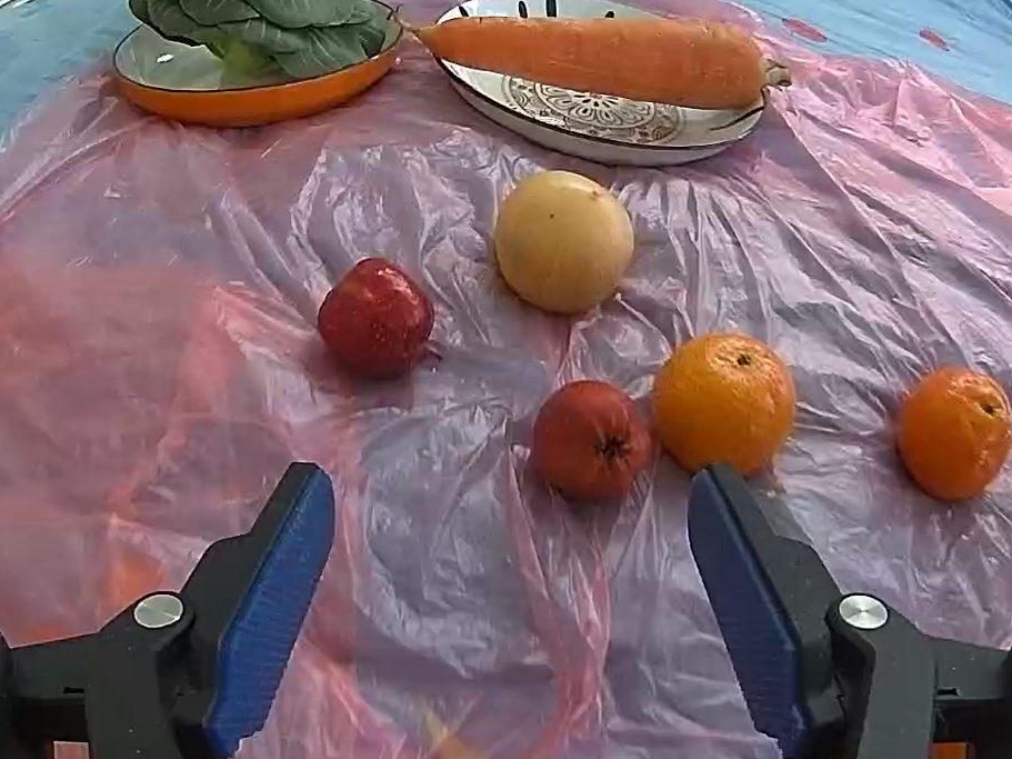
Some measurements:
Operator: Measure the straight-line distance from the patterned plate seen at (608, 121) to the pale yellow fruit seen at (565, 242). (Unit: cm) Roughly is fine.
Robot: around 12cm
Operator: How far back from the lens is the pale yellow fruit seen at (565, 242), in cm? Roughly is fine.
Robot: around 23cm
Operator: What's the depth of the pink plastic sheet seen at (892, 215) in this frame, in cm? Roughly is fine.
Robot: around 30cm
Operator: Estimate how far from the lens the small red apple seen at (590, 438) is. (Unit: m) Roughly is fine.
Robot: around 0.18m
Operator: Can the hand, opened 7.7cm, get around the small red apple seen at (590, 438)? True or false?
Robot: true
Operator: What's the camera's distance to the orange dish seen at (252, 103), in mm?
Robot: around 306mm
